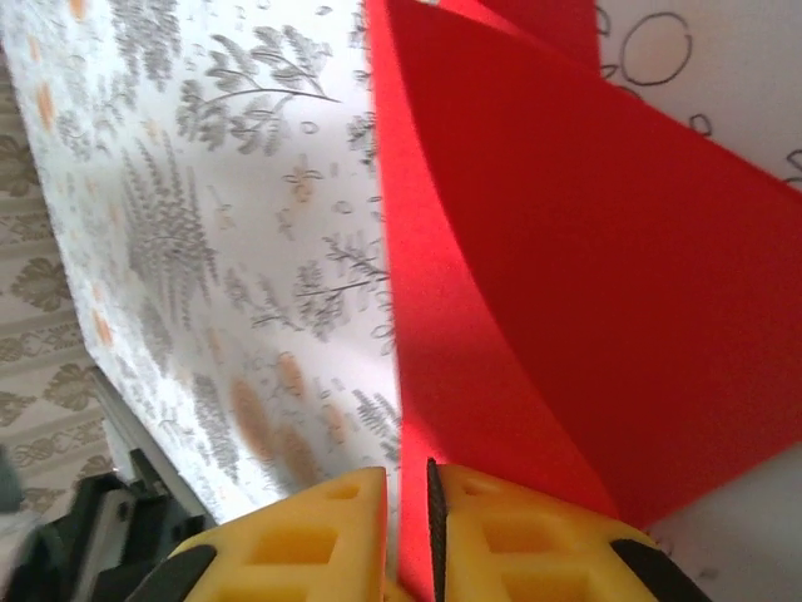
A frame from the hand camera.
Prompt: Would you say the red paper located at x=597, y=272 is less than 0.1 m from the gripper's fingertips? (yes/no)
Response: Yes.

